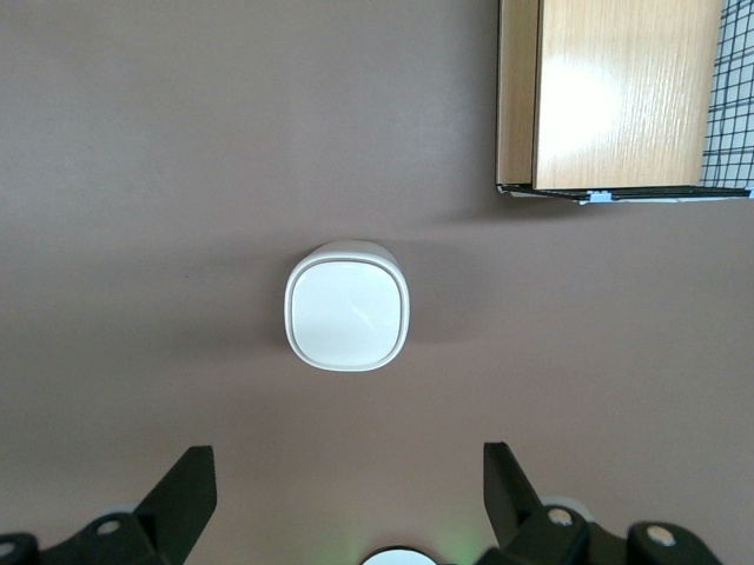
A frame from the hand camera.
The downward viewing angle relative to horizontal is 77 deg.
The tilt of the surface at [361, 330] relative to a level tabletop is 2 deg.
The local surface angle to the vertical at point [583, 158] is 89 deg.
